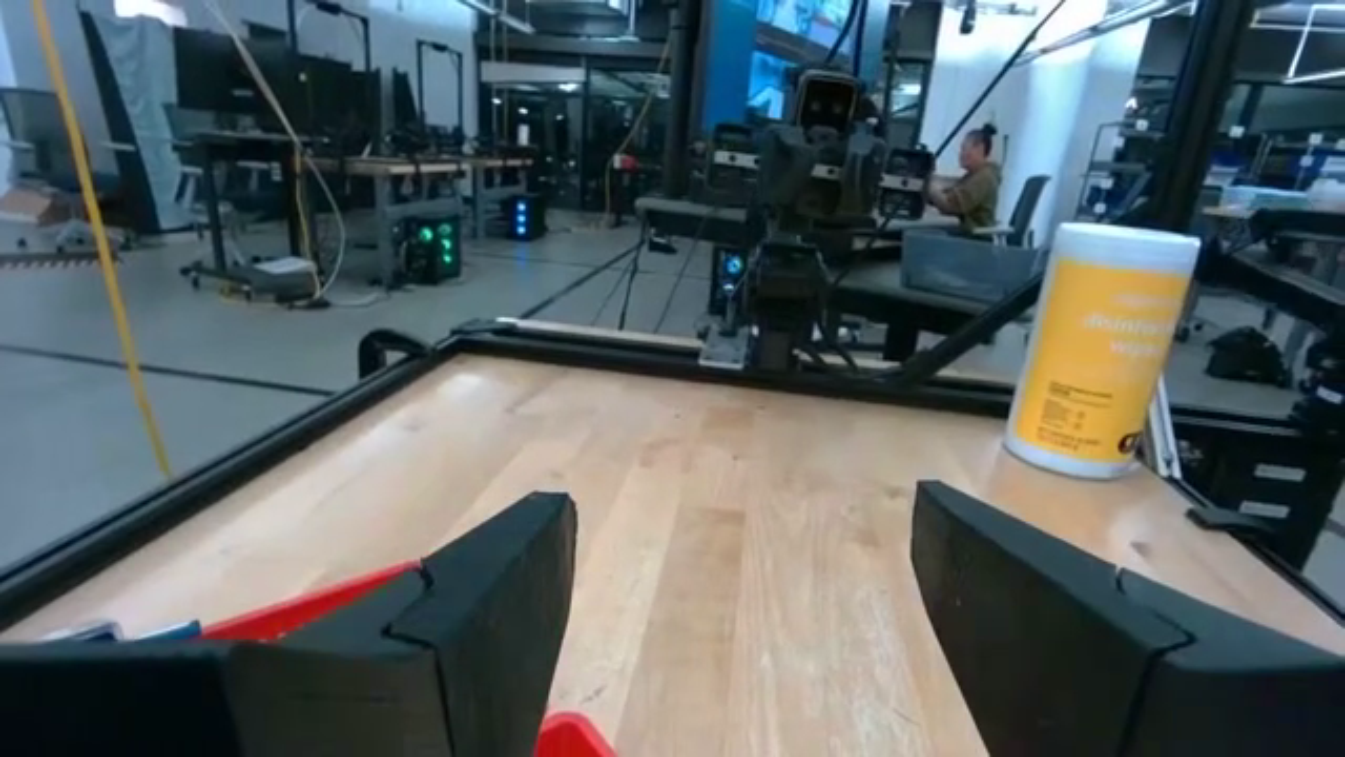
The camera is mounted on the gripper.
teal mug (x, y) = not in frame
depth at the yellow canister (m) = 0.562
